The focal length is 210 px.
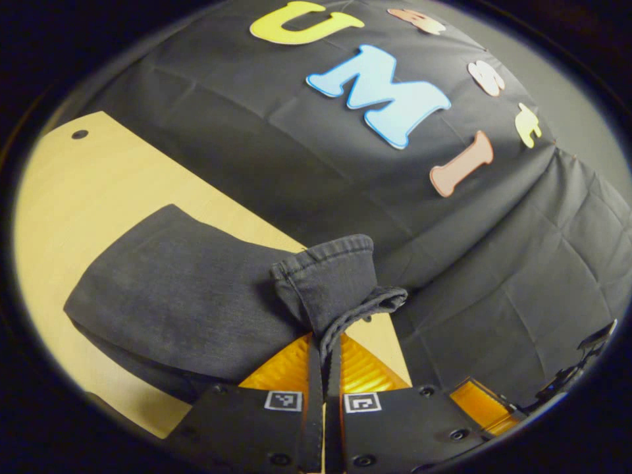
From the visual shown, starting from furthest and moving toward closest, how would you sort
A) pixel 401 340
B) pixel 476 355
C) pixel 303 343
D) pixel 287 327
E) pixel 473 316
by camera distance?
1. pixel 401 340
2. pixel 473 316
3. pixel 476 355
4. pixel 287 327
5. pixel 303 343

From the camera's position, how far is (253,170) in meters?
0.561

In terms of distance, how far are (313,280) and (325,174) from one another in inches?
19.65

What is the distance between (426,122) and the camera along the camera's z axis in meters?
0.487

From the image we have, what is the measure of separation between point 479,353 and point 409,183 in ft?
2.213

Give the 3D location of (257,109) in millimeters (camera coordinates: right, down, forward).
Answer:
(-173, -412, 482)

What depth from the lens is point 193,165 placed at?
54.5cm

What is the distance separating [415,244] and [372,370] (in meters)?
0.682

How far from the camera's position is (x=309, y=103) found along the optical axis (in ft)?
1.572

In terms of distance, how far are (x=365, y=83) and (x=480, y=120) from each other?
42.9 cm

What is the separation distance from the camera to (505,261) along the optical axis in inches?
20.54

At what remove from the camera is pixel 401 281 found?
76.5 cm

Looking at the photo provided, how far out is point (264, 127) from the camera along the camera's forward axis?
508 millimetres

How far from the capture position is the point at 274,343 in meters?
0.136

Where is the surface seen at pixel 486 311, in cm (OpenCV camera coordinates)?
(56.5, 28.0, 49.0)

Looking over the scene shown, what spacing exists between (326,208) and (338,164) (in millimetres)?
152

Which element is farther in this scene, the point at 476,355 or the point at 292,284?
the point at 476,355

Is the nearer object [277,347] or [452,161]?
[277,347]

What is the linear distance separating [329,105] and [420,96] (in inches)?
11.35

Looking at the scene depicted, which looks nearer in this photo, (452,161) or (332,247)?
(332,247)

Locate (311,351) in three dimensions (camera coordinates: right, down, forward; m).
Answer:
(-0.003, 0.077, 0.108)

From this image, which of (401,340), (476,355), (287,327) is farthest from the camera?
(401,340)

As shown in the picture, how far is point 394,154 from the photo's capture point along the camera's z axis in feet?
1.781
